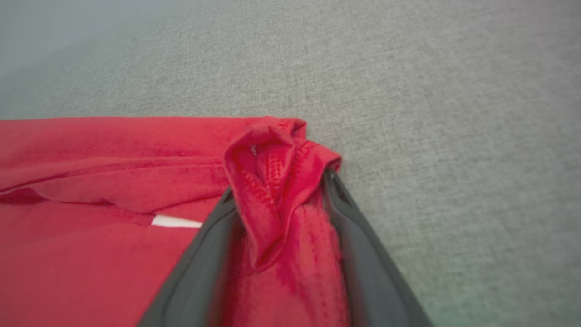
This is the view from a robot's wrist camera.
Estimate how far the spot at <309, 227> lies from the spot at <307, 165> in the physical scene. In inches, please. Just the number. 1.0
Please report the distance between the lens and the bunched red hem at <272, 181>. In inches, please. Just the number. 3.5
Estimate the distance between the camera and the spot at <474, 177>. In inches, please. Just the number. 3.2
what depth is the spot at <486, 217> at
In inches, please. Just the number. 2.9
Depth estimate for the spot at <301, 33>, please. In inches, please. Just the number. 5.9
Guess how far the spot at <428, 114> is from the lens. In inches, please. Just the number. 3.9
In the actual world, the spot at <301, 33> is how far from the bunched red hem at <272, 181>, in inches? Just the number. 4.4
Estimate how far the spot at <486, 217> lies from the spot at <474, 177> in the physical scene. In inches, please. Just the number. 0.6
